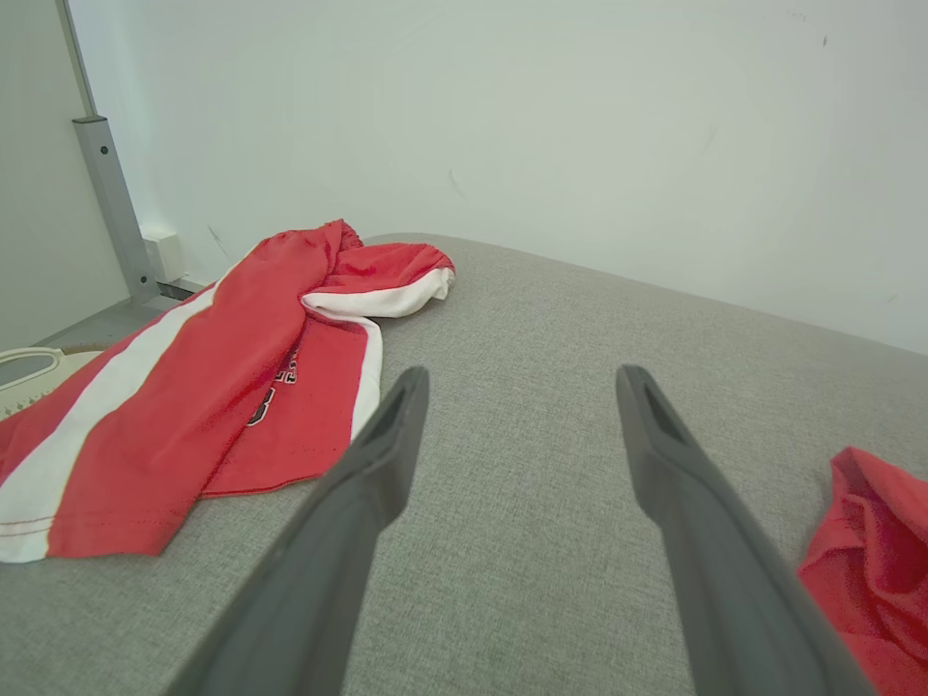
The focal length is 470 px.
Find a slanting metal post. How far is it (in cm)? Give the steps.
Position in the image: (93, 127)
Endpoints: (88, 117), (146, 301)
Size in pixels = sqrt((146 - 88)^2 + (301 - 117)^2) = 193 px
True size: about 30.5 cm
Distance = focal length * true size / size in pixels = 470 * 30.5 / 193 = 74.3 cm
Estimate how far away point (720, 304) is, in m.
0.450
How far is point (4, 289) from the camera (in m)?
0.636
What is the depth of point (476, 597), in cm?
19.4
